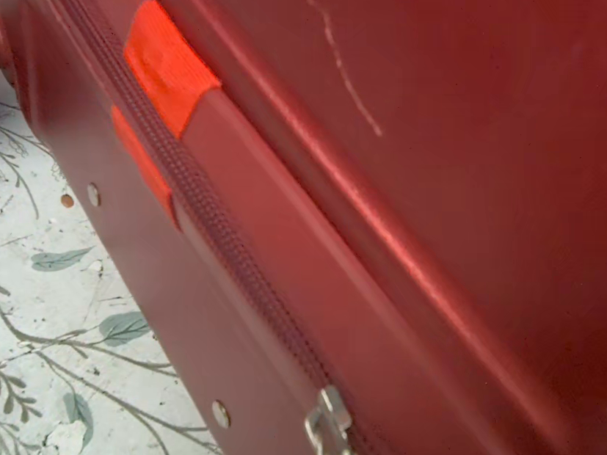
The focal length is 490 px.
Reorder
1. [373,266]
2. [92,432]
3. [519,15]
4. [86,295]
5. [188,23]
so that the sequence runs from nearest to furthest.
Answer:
[519,15] → [373,266] → [188,23] → [92,432] → [86,295]

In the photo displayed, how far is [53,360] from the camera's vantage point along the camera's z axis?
201 millimetres

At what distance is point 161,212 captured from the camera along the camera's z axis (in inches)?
5.67

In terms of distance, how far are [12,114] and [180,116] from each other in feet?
0.686

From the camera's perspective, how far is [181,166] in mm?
108

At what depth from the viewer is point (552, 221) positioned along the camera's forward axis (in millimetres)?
64

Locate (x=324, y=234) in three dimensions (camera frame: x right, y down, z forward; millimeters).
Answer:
(4, 1, 85)

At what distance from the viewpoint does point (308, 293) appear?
9.0cm

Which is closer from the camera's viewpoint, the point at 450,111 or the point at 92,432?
the point at 450,111

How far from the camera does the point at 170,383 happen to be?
21.1 centimetres

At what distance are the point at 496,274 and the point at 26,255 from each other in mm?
215

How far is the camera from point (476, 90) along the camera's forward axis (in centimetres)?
6.5

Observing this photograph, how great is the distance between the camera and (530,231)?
0.066 metres

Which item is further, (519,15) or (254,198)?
(254,198)

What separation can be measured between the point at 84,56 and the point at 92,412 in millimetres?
129

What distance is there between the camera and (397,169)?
0.255 feet

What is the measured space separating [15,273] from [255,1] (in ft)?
0.590

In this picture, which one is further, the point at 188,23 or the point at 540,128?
the point at 188,23

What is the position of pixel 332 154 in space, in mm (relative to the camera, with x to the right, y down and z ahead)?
(5, -12, 84)

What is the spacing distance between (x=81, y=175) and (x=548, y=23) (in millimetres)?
205

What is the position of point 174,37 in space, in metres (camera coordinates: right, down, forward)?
(-0.027, -0.037, 0.104)

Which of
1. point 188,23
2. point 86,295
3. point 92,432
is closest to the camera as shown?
point 188,23

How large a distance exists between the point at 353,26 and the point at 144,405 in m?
0.174
